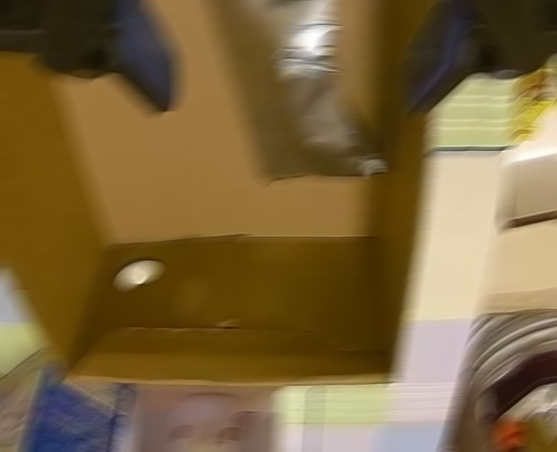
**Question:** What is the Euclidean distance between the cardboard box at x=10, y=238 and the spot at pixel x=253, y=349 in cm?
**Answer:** Around 16 cm.

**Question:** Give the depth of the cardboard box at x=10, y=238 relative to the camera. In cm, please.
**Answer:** About 29 cm.

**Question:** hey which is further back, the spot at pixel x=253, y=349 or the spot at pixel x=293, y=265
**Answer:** I'd go with the spot at pixel x=293, y=265.

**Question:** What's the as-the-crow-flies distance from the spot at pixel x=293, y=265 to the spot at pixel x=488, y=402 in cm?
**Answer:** My estimate is 83 cm.

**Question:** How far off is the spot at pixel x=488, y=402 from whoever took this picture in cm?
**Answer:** 107 cm or so.

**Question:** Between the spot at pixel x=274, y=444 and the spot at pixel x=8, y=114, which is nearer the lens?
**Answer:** The spot at pixel x=8, y=114 sits closer.

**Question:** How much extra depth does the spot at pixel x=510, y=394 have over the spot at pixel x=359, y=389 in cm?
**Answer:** Roughly 44 cm farther from the camera.

